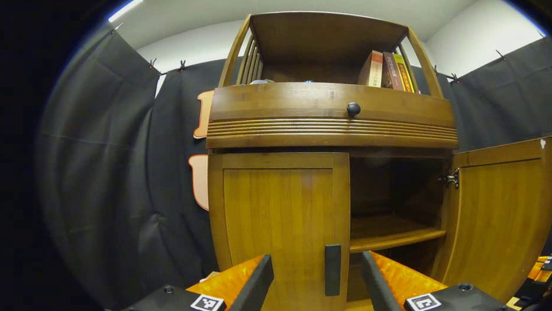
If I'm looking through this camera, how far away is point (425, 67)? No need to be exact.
38 cm

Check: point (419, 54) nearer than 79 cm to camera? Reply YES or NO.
YES

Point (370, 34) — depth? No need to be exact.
54 cm

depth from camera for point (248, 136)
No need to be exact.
35 cm

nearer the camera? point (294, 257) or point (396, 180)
point (294, 257)

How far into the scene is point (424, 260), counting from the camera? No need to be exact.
34 cm

